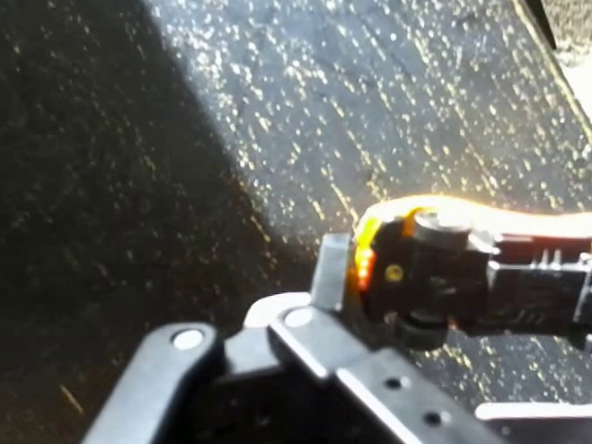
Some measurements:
### Range to the small toy car @ [517, 280]? Answer in a sentence.
Seen from the camera, the small toy car @ [517, 280] lies at a depth of 13.9 centimeters.

### How far away does point [33, 117] sit from the point where this was shot? Answer in a sentence.
Along the camera's viewing axis, point [33, 117] is 18.7 centimeters out.

### What distance separates point [209, 350] from the camera? Answer in a sentence.
Point [209, 350] has a depth from the camera of 11.3 centimeters.

### Guess how far point [507, 65] is from the lens. Answer in a sentence.
Along the camera's viewing axis, point [507, 65] is 20.0 centimeters out.

### Could you estimate how far point [519, 46] is from the camera? Answer in a sentence.
The z-distance from the camera to point [519, 46] is 20.0 centimeters.

### Based on this photo, what's the distance between the small toy car @ [517, 280] and point [519, 46]? Answer in a sentence.
The direct distance between the small toy car @ [517, 280] and point [519, 46] works out to 9.5 centimeters.

